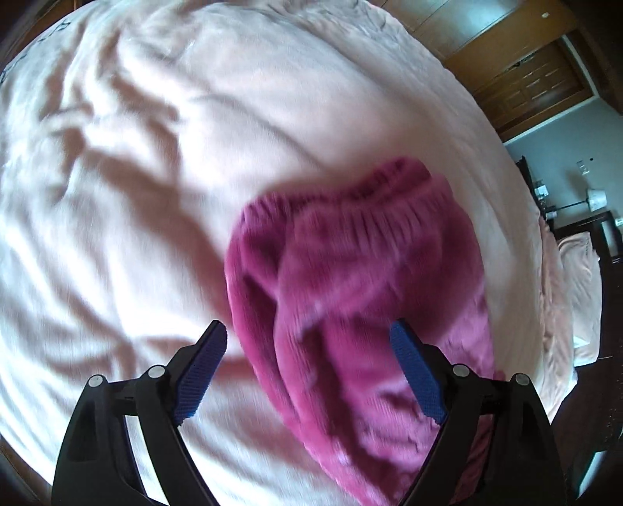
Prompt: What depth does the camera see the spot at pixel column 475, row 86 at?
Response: approx. 1365 millimetres

